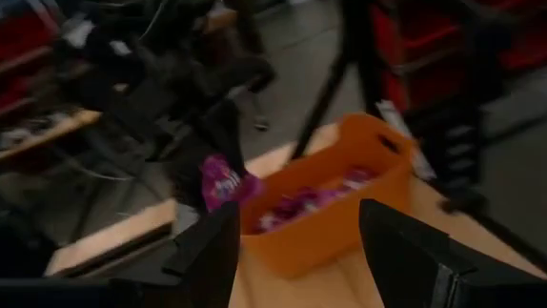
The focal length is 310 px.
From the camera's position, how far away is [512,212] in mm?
1293

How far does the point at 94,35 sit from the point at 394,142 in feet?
1.41

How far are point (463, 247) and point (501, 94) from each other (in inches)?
27.70

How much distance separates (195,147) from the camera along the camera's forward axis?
35.3 cm

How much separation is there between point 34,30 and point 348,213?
3.26 m

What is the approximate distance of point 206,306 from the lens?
6.9 centimetres

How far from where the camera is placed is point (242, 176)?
35.2 centimetres

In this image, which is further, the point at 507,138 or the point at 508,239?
the point at 507,138

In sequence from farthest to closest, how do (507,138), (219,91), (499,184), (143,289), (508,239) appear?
(507,138) > (499,184) > (508,239) > (219,91) > (143,289)

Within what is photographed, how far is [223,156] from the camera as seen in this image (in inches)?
13.61

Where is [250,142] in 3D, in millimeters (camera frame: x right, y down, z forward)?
(-182, -87, 2386)

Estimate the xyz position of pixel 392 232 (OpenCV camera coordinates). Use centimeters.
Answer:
(3.2, 2.1, 8.2)

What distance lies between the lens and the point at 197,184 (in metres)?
0.50

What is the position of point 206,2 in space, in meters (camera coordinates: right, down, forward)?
(-0.068, -0.153, 0.313)

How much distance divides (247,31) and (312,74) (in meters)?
1.01

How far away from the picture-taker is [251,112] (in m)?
2.86

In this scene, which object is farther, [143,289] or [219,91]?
[219,91]

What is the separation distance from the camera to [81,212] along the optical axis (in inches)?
97.97

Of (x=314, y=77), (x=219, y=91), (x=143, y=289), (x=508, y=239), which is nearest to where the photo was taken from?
(x=143, y=289)

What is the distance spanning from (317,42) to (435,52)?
2.52 m

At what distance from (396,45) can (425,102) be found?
85.6 centimetres

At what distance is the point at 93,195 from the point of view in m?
2.64

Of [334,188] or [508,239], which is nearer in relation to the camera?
[508,239]
